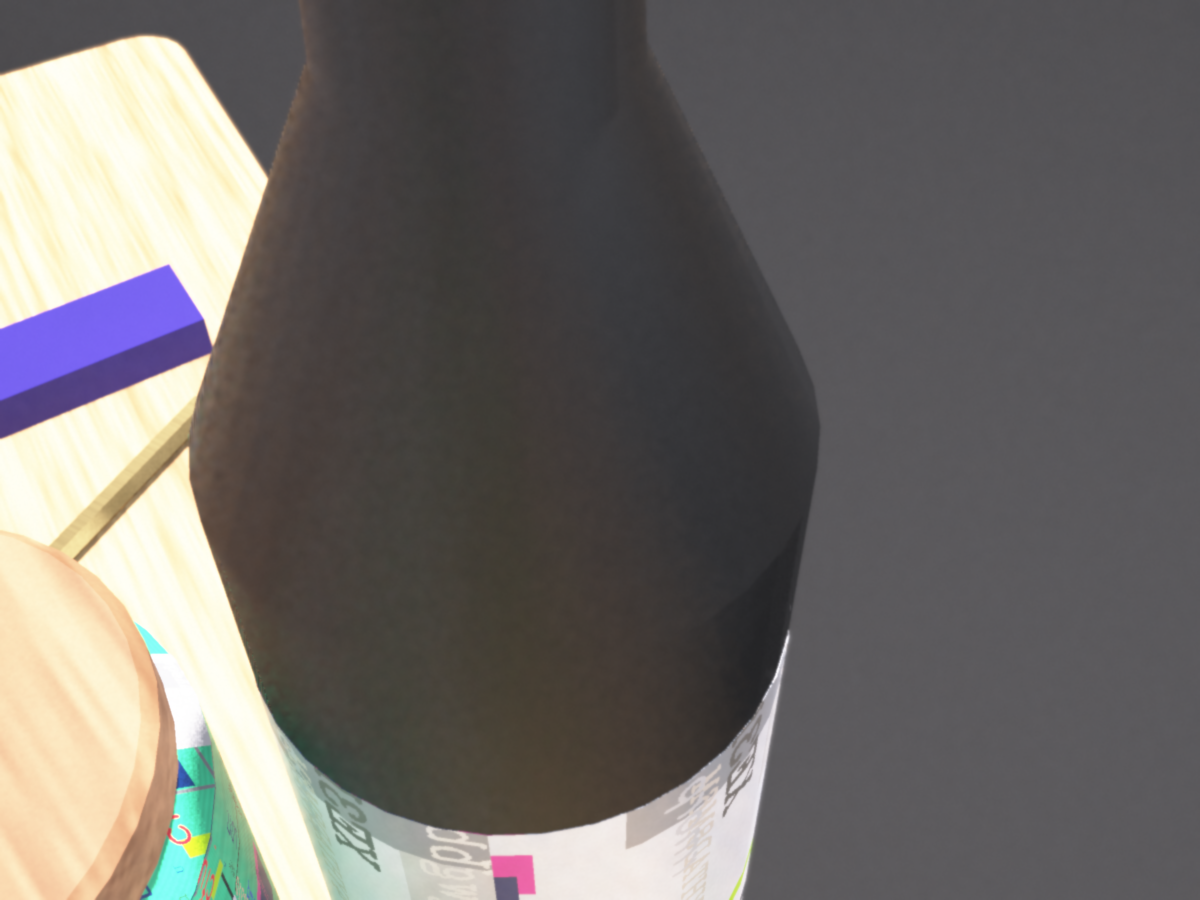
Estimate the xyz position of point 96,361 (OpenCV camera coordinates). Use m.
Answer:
(-0.145, -0.025, 0.420)

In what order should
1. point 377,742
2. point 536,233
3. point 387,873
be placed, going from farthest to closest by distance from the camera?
point 387,873, point 377,742, point 536,233

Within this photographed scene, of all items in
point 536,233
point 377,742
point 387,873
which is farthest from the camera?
point 387,873

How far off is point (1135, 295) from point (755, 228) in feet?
1.151

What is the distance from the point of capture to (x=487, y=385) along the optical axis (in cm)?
13.8

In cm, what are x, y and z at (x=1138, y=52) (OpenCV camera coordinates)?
(57.8, -42.6, 156.7)

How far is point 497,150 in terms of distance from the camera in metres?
0.127

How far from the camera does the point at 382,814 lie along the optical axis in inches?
7.22

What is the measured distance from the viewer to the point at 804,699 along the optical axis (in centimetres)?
105.6

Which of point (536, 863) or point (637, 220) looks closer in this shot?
point (637, 220)

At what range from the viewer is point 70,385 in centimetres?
42.0

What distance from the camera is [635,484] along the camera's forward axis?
14.6 centimetres

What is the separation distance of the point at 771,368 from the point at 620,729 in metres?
0.044

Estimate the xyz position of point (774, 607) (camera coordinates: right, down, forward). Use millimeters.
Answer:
(21, 19, 174)

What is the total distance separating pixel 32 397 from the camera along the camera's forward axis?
41.6 centimetres

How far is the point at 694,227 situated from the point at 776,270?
4.009 ft

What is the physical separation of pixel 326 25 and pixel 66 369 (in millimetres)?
321

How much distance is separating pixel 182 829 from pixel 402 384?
0.091 metres

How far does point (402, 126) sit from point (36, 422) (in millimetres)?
330

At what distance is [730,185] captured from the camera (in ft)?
4.679

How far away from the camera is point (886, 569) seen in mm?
1130

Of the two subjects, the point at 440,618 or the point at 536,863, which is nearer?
the point at 440,618

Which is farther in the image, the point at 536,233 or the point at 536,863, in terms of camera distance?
the point at 536,863
